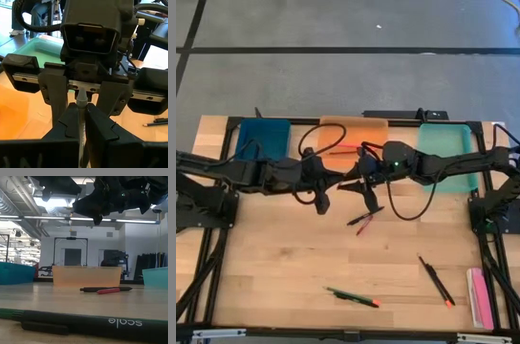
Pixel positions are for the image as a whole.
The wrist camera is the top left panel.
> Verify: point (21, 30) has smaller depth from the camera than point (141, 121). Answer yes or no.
no
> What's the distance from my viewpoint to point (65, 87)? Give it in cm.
about 15.1 centimeters
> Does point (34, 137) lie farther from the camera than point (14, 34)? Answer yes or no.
no
